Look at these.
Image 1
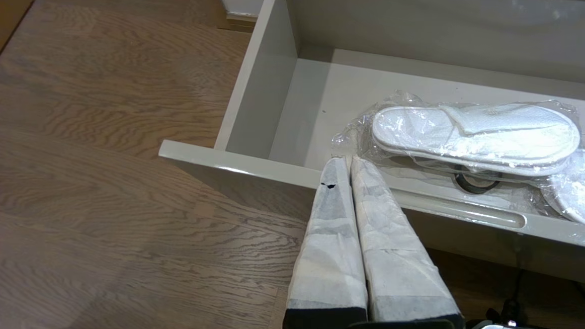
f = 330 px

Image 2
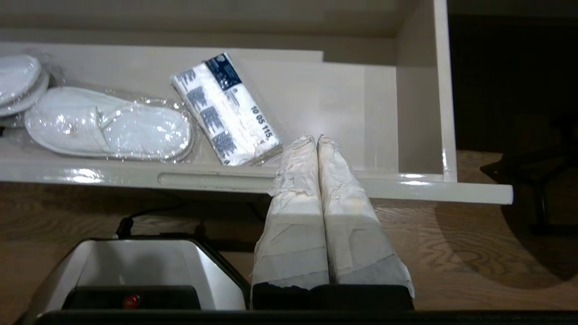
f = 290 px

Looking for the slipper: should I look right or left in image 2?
Left.

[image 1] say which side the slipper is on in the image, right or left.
Right.

